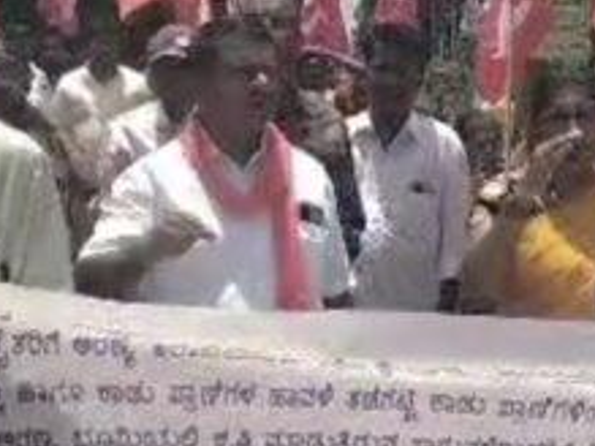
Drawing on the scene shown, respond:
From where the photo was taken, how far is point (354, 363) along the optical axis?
10.1 ft

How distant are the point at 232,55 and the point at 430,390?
2.61ft

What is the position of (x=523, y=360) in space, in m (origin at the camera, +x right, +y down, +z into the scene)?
(0.35, 0.22, 3.09)

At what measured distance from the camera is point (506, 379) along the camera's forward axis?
3084mm

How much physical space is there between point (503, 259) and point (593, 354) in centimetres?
87

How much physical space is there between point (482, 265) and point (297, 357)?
1.03m

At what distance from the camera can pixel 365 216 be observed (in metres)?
5.22

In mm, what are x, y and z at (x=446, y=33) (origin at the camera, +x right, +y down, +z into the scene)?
(2026, -2554, 26815)

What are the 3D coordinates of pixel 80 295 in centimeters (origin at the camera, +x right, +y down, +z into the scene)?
(-35, 12, 319)

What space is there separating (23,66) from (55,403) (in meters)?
4.77

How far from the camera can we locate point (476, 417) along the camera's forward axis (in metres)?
3.07

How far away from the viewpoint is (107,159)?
5695mm

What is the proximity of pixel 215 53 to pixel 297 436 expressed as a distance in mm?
818

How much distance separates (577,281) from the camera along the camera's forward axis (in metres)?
3.89

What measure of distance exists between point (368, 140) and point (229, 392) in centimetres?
236

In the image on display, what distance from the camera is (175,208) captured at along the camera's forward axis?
3.44 meters

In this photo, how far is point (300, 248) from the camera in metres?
3.55

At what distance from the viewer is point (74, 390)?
2974mm
